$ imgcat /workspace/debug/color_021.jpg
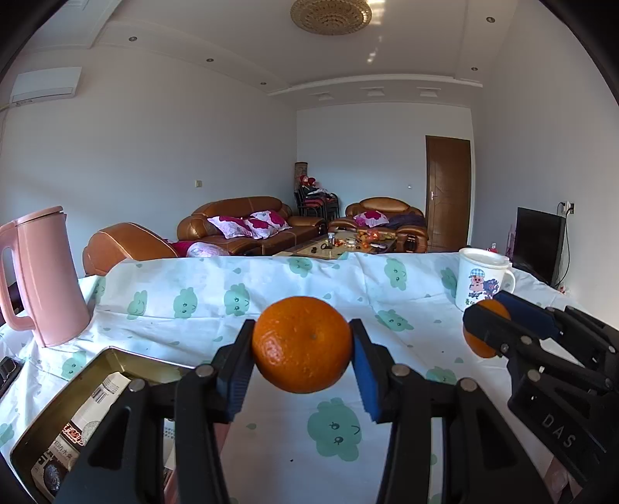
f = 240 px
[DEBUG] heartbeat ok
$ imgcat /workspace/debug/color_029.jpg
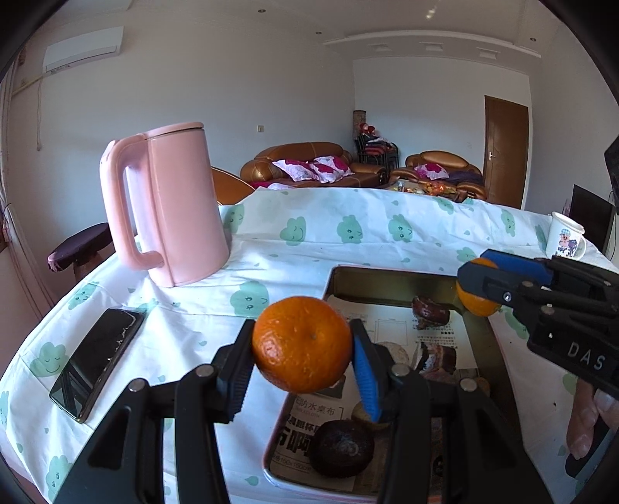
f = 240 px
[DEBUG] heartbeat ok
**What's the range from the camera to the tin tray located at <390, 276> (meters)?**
0.23 m.

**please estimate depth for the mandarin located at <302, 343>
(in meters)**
0.09 m.

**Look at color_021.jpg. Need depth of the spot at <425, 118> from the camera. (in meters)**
3.33 m.

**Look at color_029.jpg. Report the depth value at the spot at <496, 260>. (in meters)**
0.12 m.

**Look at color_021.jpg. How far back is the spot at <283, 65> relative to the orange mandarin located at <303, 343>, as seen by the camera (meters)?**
2.45 m.

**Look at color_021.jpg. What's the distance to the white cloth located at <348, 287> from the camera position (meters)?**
0.39 m.

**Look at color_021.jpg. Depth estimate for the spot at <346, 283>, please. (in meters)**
0.40 m.

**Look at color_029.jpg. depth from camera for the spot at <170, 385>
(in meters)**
0.07 m.

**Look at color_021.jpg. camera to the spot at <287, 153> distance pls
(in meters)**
4.30 m.

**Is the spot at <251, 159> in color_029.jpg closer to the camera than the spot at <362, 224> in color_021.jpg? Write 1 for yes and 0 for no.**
1

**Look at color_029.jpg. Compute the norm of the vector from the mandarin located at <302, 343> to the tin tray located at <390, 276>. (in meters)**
0.16 m.

